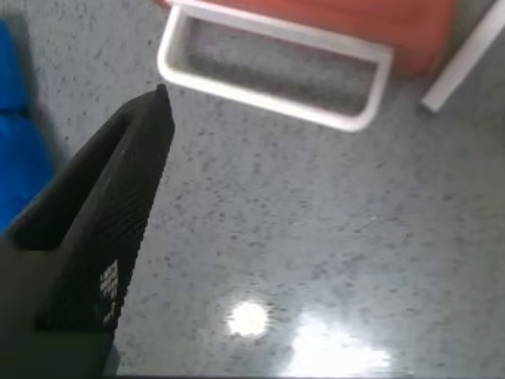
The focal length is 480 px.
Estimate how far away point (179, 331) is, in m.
0.338
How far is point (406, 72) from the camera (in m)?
0.326
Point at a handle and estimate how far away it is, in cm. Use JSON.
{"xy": [188, 9], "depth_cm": 31.3}
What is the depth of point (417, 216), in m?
0.325
